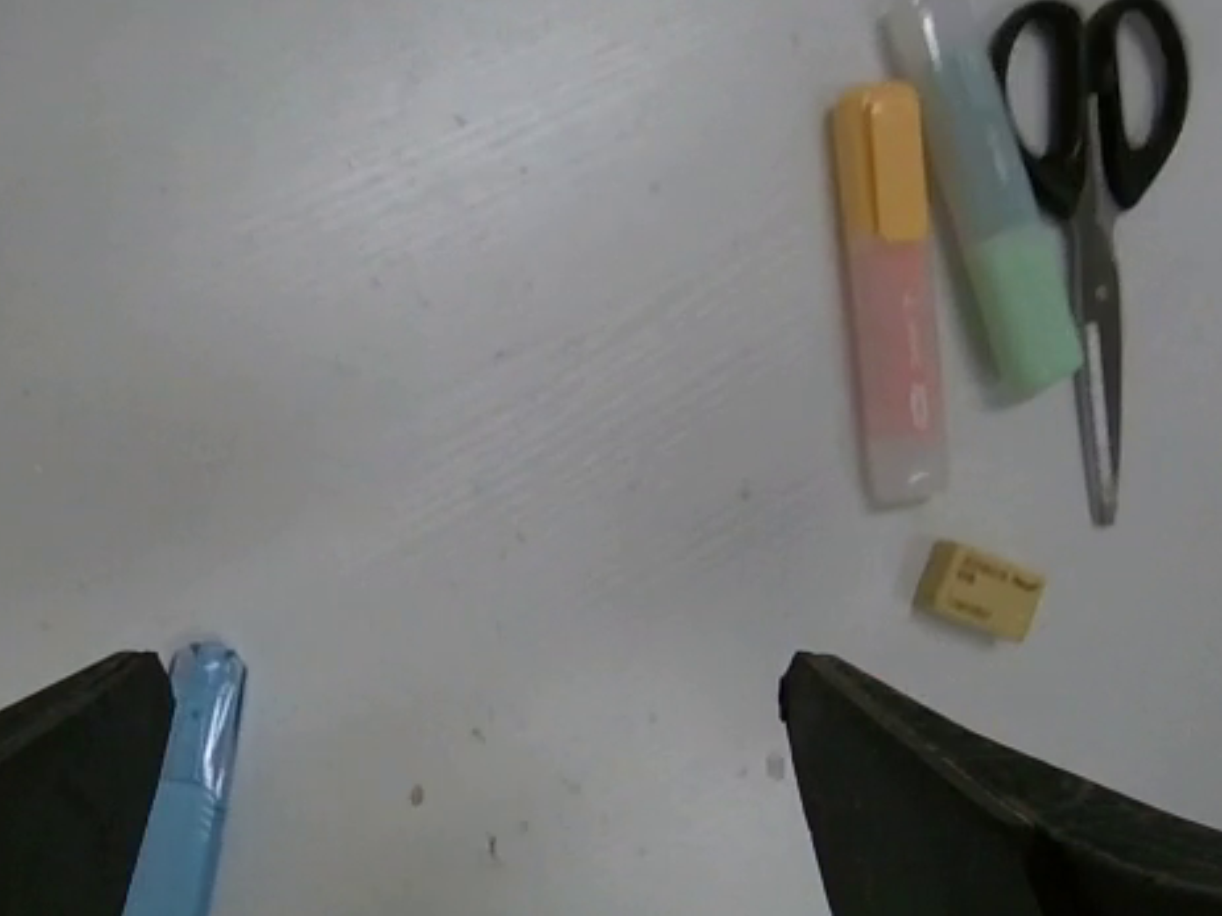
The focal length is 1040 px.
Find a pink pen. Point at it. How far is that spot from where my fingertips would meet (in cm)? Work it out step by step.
Where the fingertips would meet: at (473, 674), depth ≈ 14.9 cm
Pink pen: at (880, 122), depth ≈ 28.4 cm
Forward = object depth - fingertip depth = 28.4 - 14.9 = 13.5 cm
Right of the fingertips ≈ 10.7 cm
Down from the fingertips ≈ -13.8 cm
Distance = √(forward² + right² + down²) = √(13.5² + 10.7² + (-13.8)²) = 22.1 cm
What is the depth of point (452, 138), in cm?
27.9
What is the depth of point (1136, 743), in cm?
33.3
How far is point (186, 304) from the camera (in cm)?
27.1
